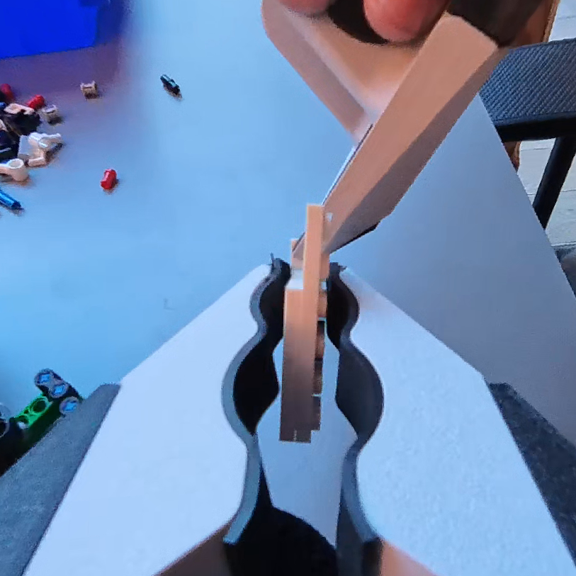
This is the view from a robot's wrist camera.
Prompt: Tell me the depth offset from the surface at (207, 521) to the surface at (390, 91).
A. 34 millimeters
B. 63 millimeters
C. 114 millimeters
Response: B. 63 millimeters

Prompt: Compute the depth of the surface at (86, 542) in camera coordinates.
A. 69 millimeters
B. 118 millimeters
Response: A. 69 millimeters

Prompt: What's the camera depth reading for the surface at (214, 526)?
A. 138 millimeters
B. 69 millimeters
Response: B. 69 millimeters

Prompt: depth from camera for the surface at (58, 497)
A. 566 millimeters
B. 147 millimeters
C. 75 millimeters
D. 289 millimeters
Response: C. 75 millimeters

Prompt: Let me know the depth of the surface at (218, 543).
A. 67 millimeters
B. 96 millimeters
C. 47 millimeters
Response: A. 67 millimeters

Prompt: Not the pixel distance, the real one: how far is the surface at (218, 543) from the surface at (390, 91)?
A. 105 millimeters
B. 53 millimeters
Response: A. 105 millimeters

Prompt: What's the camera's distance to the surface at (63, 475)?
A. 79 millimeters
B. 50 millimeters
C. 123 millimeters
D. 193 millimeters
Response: A. 79 millimeters

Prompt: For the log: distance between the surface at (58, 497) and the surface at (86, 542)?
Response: 9 millimeters

